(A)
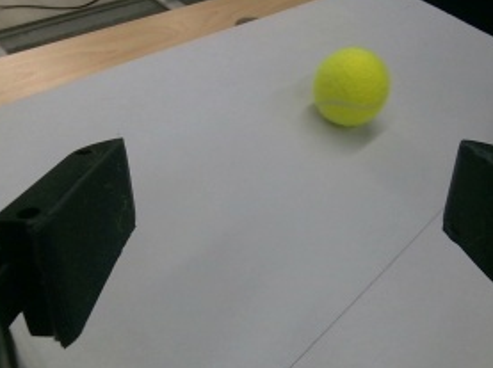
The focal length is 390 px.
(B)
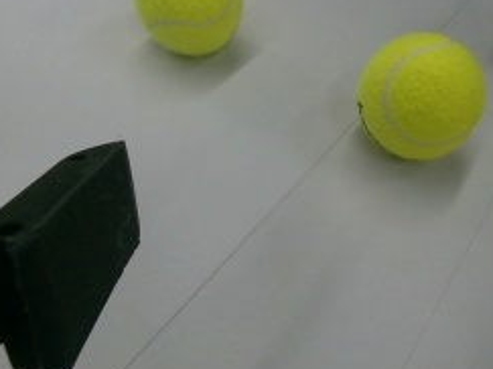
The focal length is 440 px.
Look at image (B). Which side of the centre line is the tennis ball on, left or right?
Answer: right
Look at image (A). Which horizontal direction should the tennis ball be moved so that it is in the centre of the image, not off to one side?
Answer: left
